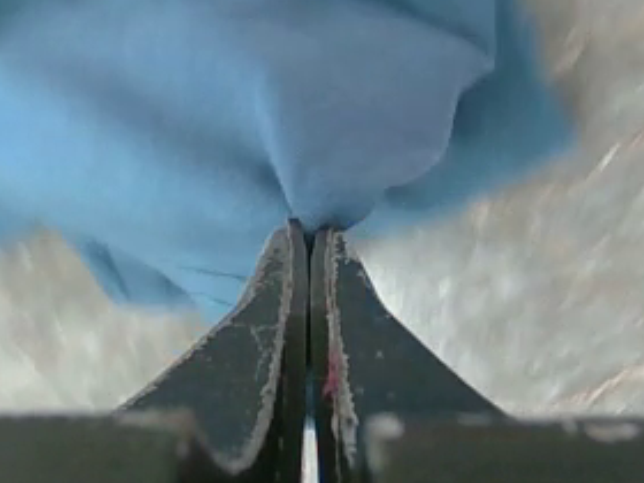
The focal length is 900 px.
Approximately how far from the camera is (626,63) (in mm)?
309

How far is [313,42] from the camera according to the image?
0.29m

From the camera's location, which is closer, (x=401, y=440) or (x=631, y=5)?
(x=401, y=440)

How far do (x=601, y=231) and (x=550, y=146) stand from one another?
3.4 cm

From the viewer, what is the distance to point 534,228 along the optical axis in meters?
0.32

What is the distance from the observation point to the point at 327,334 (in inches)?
4.10

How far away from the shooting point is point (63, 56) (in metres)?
0.32

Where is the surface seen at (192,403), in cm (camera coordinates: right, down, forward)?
(-1.2, 1.4, 8.4)

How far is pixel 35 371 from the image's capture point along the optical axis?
393 mm

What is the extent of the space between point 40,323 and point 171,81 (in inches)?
5.72

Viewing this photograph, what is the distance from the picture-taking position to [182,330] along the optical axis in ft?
1.21

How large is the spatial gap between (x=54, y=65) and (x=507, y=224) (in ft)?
0.56

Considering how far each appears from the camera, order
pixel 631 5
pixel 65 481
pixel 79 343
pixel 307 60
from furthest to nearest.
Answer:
pixel 79 343, pixel 631 5, pixel 307 60, pixel 65 481

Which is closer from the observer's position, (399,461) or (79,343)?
(399,461)

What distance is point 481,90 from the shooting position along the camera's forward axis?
31.7 cm

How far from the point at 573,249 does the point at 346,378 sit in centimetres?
24.2

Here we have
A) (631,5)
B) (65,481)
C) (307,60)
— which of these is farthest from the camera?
(631,5)

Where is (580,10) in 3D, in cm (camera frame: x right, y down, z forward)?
(9.3, -8.3, 31.4)

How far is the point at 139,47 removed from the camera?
308 mm

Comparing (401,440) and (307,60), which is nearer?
(401,440)

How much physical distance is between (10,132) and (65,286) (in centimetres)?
9.4

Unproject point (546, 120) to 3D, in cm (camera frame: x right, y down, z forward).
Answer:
(7.9, -4.3, 31.6)

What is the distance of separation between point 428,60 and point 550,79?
0.05 metres
